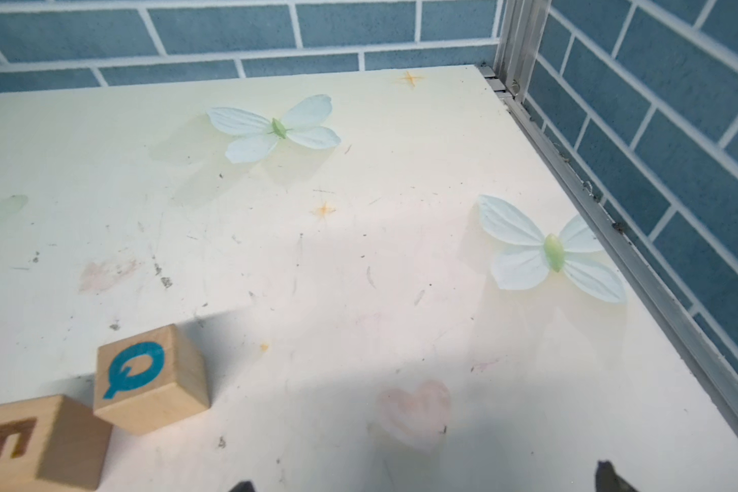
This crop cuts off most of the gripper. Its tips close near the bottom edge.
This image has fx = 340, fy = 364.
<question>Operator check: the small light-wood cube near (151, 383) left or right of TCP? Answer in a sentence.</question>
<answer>The small light-wood cube near (151, 383) is positioned to the gripper's left.</answer>
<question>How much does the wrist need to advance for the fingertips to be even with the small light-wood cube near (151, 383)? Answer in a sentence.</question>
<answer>Moving straight along its axis, the tool tip reaches the level of the small light-wood cube near (151, 383) after 4.5 centimeters.</answer>
